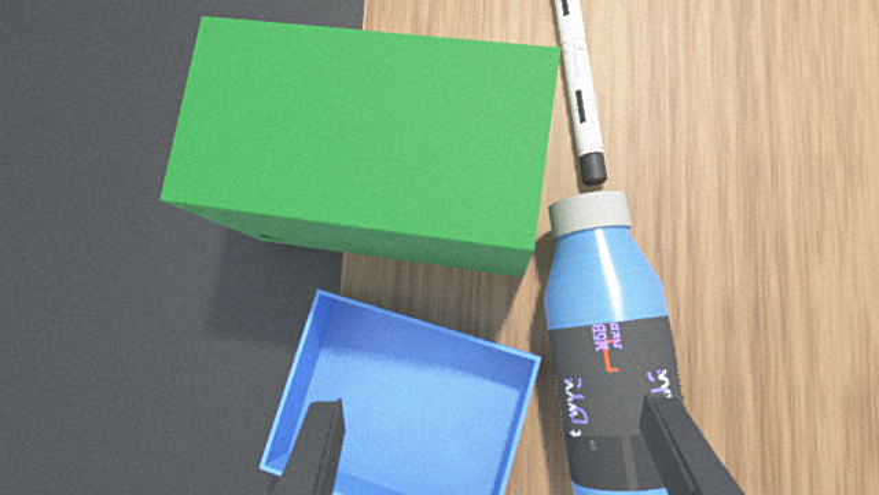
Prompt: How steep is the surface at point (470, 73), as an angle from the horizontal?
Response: ~0°

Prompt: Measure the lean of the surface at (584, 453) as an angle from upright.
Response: ~37°

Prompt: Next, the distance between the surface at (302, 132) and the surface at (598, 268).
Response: ~11.1 cm

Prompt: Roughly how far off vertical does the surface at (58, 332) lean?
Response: ~90°

